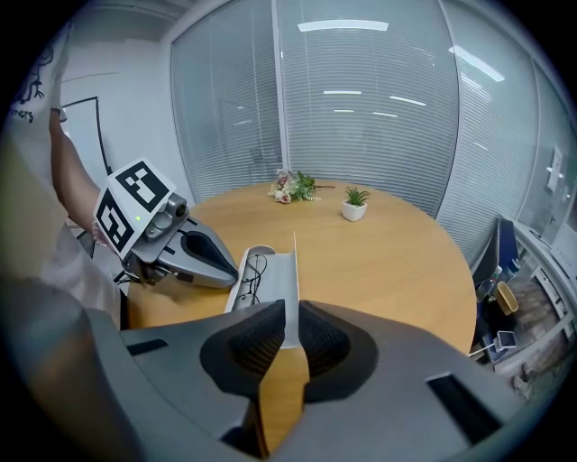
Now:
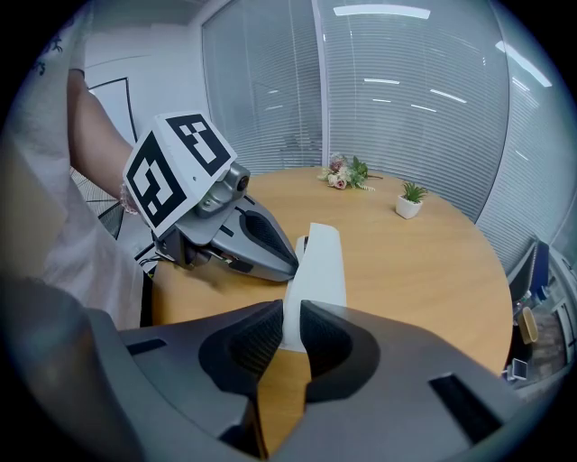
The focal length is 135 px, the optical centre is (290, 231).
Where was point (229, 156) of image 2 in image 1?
[167, 191]
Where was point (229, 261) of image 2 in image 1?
[176, 273]
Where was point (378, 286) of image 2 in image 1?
[310, 287]
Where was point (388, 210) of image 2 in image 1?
[335, 216]
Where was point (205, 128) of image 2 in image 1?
[146, 173]
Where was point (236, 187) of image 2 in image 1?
[175, 214]
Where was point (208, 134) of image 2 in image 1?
[149, 177]
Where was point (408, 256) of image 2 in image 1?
[347, 257]
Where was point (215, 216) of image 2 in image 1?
[160, 239]
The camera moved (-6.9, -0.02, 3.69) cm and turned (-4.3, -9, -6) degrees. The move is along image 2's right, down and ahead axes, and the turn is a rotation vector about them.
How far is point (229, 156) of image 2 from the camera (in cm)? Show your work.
Match in image 1: (167, 191)
Lens distortion: too large to triangulate
Depth ≈ 12.2 cm
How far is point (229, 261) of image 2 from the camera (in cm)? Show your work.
Match in image 1: (176, 273)
Lens distortion: too large to triangulate
Depth ≈ 13.6 cm
